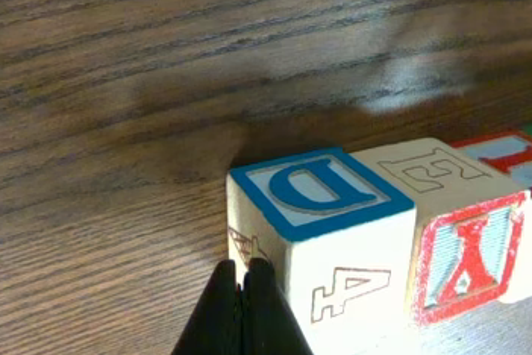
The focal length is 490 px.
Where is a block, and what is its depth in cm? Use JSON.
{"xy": [469, 199], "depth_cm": 10.2}
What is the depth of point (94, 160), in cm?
9.8
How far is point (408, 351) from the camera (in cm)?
16.3
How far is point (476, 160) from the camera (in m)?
0.127
